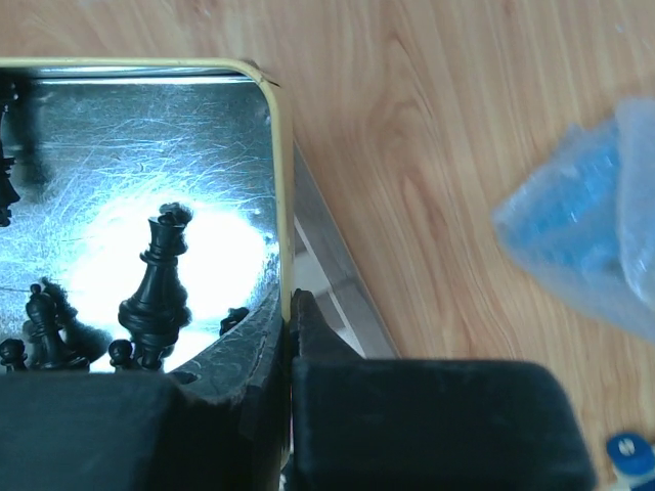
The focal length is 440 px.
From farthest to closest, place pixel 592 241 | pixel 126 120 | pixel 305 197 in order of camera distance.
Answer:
pixel 305 197
pixel 592 241
pixel 126 120

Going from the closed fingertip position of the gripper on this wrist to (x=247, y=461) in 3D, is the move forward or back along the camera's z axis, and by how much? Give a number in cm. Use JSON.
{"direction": "back", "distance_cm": 9.0}

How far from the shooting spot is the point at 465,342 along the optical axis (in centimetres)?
31.3

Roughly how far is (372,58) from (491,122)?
0.08 metres

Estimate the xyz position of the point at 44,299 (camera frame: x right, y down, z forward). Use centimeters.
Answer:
(-10.3, 2.0, 15.4)

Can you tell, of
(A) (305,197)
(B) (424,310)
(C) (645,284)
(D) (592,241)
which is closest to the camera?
(C) (645,284)

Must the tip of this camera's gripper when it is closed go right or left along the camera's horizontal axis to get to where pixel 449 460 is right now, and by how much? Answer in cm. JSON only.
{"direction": "right", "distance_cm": 2.1}

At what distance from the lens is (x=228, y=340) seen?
0.10 metres

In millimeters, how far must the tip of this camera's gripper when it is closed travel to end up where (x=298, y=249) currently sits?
121

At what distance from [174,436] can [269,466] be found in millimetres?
42

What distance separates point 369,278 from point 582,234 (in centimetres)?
12.8

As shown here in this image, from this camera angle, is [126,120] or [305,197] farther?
[305,197]

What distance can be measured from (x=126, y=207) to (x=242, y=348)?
83mm

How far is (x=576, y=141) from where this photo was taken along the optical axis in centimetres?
26.7

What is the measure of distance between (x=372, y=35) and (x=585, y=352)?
10.22 inches

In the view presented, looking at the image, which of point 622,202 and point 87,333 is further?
point 622,202

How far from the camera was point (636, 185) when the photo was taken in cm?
21.1

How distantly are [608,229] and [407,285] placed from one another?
0.12 m

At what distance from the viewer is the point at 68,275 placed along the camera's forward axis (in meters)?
0.15

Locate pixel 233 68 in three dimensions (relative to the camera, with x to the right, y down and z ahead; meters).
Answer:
(-0.026, -0.049, 0.120)

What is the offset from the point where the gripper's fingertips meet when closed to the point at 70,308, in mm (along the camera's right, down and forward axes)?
(-83, 6, 9)

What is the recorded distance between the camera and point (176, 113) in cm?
13.6

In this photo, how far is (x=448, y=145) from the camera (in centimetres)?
28.0

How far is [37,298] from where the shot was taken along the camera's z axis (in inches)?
6.01

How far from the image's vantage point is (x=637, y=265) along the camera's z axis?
0.639 feet

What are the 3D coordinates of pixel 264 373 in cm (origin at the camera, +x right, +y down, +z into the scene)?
(-1.1, 2.3, 7.7)

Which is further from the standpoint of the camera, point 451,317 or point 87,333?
point 451,317
